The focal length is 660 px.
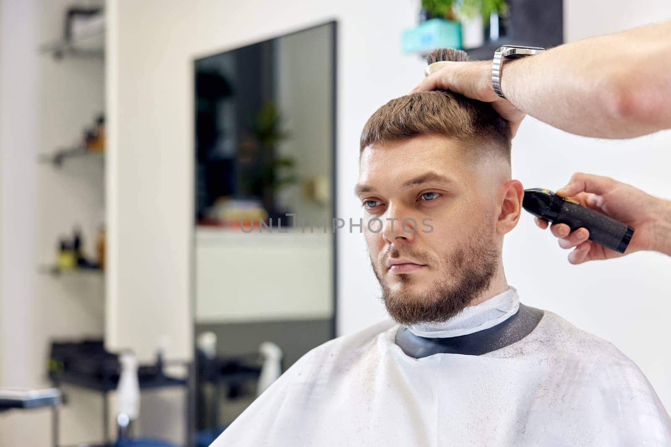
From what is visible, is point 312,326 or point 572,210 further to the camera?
point 312,326

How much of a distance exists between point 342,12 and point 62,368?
8.17 feet

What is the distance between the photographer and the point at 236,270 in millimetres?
3041

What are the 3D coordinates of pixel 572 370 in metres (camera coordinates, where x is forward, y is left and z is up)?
(1.18, -0.42, -0.26)

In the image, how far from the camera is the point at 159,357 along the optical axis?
324 centimetres

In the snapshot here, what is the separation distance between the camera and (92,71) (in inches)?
173

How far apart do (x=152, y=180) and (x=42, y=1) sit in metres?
1.63

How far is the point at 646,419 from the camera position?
1081 millimetres

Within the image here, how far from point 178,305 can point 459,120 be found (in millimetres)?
2476

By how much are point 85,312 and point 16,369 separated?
0.53 metres

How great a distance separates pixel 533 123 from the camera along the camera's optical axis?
1.80 m

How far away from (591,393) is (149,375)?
2.55 m

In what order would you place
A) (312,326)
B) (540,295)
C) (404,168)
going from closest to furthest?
(404,168)
(540,295)
(312,326)

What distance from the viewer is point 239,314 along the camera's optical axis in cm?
303

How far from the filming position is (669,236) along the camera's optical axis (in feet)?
4.48

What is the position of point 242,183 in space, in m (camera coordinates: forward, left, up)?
(3.01, 0.42, 0.18)

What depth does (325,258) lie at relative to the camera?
265 centimetres

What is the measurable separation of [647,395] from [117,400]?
8.67ft

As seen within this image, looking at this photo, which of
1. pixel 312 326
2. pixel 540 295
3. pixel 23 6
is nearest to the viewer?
pixel 540 295

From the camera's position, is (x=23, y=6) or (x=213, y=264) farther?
(x=23, y=6)

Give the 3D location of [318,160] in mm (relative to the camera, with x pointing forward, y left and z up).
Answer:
(2646, 66, 251)

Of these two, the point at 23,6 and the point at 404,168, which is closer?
the point at 404,168

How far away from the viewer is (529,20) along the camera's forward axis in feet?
5.72
